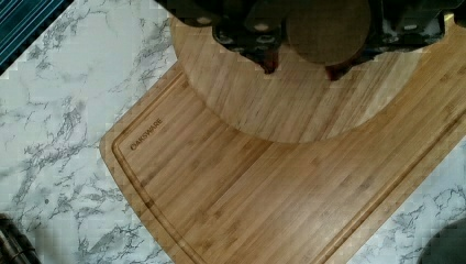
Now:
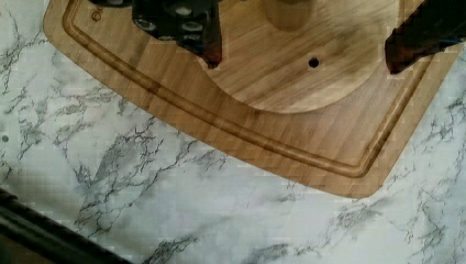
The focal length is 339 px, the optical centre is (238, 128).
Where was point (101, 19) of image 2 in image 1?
[136, 149]
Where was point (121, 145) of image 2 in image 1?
[115, 234]
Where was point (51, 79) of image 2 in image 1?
[91, 173]
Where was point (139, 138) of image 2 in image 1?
[128, 233]
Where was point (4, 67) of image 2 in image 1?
[67, 155]
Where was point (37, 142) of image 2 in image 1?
[65, 211]
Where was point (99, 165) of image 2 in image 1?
[96, 242]
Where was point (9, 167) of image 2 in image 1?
[40, 221]
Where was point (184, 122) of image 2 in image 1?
[159, 234]
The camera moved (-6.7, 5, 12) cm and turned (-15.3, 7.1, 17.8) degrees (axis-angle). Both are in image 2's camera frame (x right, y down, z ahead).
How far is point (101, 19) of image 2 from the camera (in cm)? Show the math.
In image 1: (136, 149)
Lens distortion: small
Without the rotation = (136, 149) rotated by (15.3, -7.1, -17.8) degrees = (85, 97)
Shift in y = 97 − 19 = 78 px
Pixels from centre = 97 − 128 = -31 px
Depth = (focal length × move down − pixels from centre × move ahead) ÷ shift = (339 × 5 − (-31) × 12) ÷ 78 = (1695 − (-372)) ÷ 78 = 2067 ÷ 78 = 26.5 cm
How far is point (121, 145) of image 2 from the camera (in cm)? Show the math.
In image 1: (115, 234)
Lens distortion: small
Without the rotation = (115, 234) rotated by (15.3, -7.1, -17.8) degrees = (100, 182)
Shift in y = 182 − 145 = 37 px
Pixels from centre = 182 − 128 = 54 px
Depth = (focal length × move down − pixels from centre × move ahead) ÷ shift = (339 × 5 − 54 × 12) ÷ 37 = (1695 − 648) ÷ 37 = 1047 ÷ 37 = 28.3 cm
